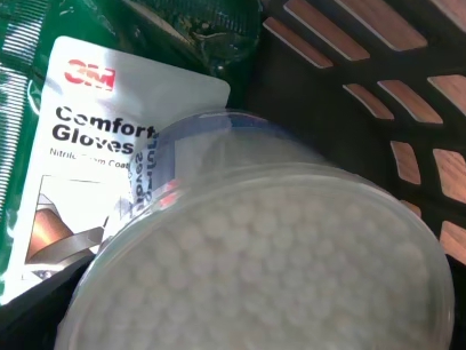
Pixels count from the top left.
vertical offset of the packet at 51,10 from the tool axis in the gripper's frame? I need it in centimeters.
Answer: up 5.9 centimeters
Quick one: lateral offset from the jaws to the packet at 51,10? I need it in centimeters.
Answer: left 6.7 centimeters
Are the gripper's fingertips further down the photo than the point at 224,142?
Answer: yes
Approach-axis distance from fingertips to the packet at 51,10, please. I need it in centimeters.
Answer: roughly 5.4 centimeters
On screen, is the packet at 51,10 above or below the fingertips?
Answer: above
